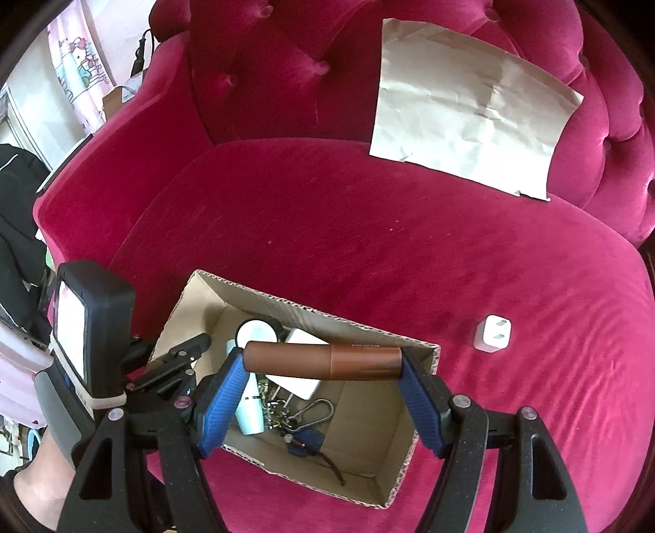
Input: How wide is the brown cylinder near [323, 360] where the fingers would close on it?
Output: 1.5 centimeters
Input: What depth would a depth sensor at the camera report for the white block near [299, 385]?
A: 4.4 centimeters B: 18.8 centimeters C: 7.1 centimeters D: 11.6 centimeters
Output: B
Input: Let me check the distance from the open cardboard box near [368, 463] to the pale blue tube near [249, 411].
A: 11.0 centimeters B: 6.1 centimeters C: 1.9 centimeters D: 3.4 centimeters
Output: A
